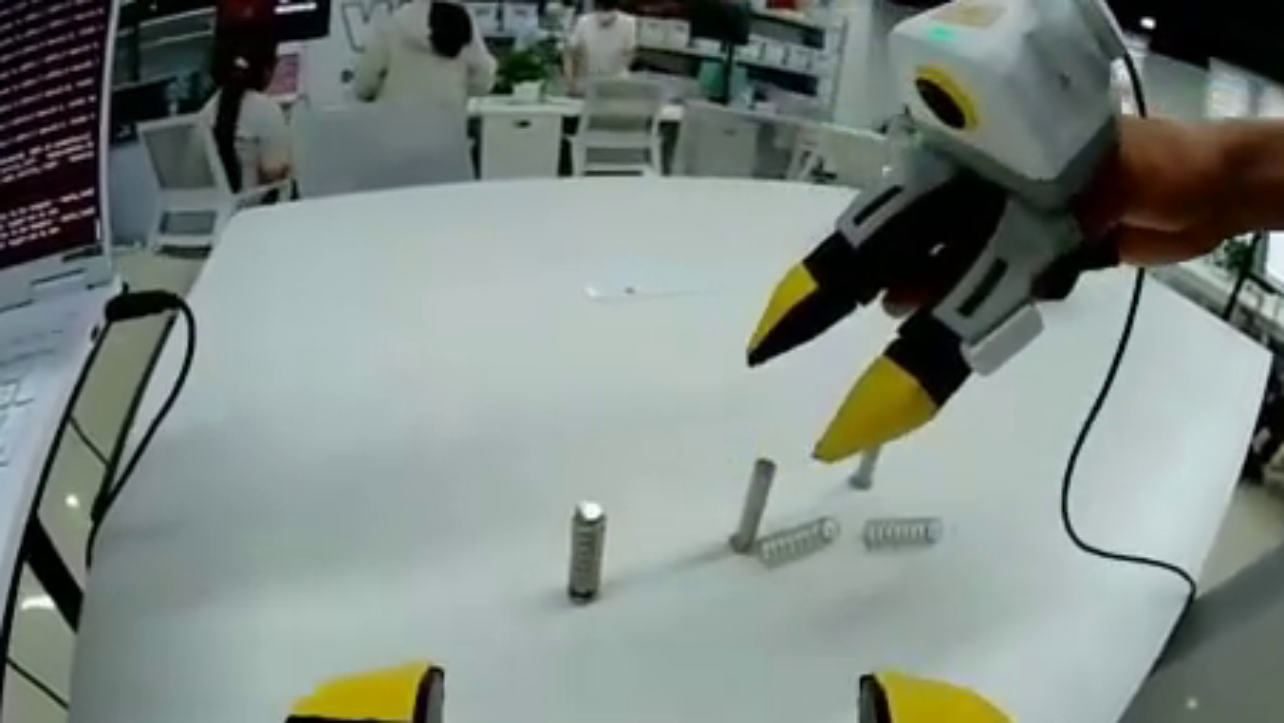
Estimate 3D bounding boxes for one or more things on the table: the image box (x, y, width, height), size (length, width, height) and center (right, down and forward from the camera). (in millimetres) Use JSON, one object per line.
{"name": "metal spring", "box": [567, 501, 39, 102], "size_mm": [13, 8, 58], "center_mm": [-26, 94, 272]}

